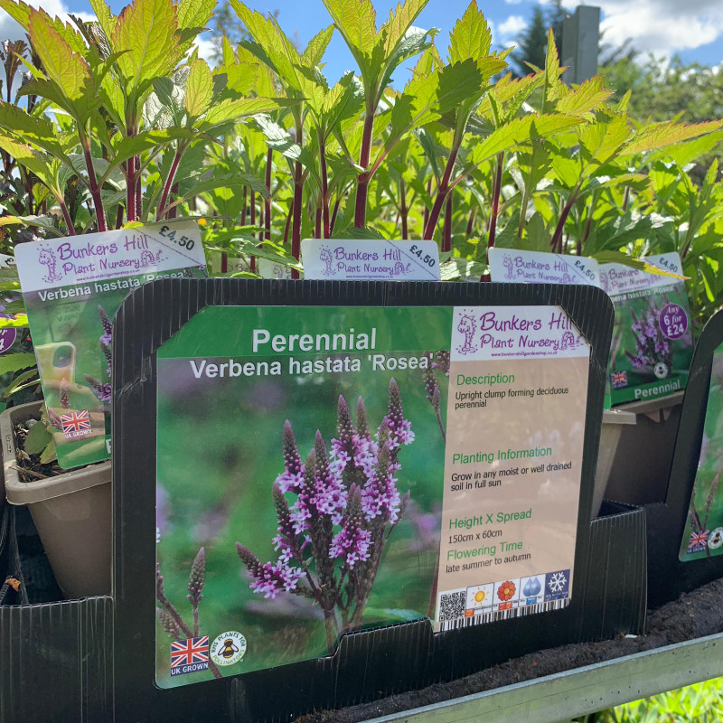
the green plant label card at x=359, y=476 z-depth = 0.509m.
the red plant stem at x=296, y=216 distance from lens = 0.584m.
depth reading for the surface at x=372, y=91 = 0.536m.
distance from camera to the surface at x=224, y=572 = 0.486m.
nearer item, the brown plant pot at x=645, y=452 vs the surface at x=343, y=473 = The surface at x=343, y=473.
the surface at x=343, y=488 distance from viewpoint = 0.506m.
